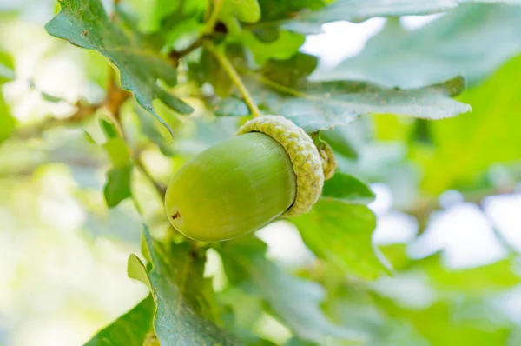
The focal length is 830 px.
**The acorn at [247, 182] — real length?
A: 1.9in B: 1.0in**
B

**What is the distance between the camera and the acorn cap?
A: 21.6in B: 2.5in C: 5.1in D: 10.5in**
C

